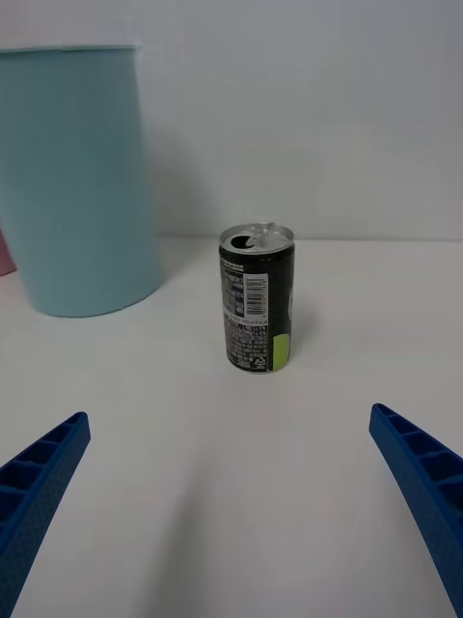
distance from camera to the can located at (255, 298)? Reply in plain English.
The estimated depth of the can located at (255, 298) from the camera is 0.255 metres.
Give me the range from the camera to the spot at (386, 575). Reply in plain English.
The camera sees the spot at (386, 575) at a depth of 0.171 metres.
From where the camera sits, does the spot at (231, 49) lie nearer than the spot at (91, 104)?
No.
